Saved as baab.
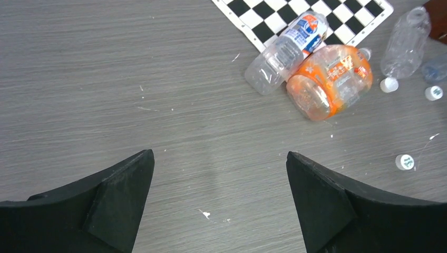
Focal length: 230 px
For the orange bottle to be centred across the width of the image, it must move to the left.
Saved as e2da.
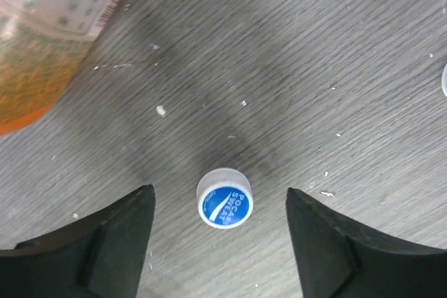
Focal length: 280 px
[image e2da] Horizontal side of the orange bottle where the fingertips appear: right
